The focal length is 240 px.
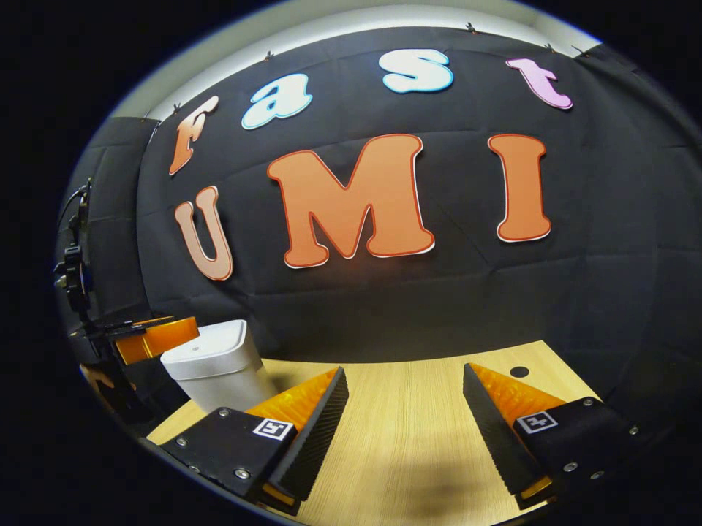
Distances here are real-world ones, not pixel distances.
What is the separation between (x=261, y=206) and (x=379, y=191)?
1.074 ft

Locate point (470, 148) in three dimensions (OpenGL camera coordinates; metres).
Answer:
(0.261, 0.308, -0.434)

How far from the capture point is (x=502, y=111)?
0.379 metres

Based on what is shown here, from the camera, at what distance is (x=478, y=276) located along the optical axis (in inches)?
20.66

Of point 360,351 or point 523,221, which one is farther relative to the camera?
point 360,351

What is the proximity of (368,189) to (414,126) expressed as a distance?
0.209 metres

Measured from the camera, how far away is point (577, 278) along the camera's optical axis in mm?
450

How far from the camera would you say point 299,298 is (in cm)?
66.5

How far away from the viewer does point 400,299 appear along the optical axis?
59.3 centimetres

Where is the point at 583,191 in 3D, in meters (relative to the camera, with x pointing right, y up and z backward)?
(0.621, 0.240, -0.375)

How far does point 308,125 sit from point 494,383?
0.661 m

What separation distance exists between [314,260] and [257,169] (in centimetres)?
33.4

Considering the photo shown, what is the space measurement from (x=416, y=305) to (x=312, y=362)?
0.443 metres

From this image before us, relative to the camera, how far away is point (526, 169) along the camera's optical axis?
0.405 meters

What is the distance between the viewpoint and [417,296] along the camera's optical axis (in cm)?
58.0

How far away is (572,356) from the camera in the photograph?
508mm

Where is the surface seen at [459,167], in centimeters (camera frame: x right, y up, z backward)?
(23.5, 25.1, -45.2)

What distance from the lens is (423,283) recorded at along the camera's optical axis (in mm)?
565

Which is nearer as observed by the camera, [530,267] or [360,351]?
[530,267]

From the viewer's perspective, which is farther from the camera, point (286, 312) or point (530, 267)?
point (286, 312)

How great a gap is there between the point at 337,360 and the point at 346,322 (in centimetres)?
18.6
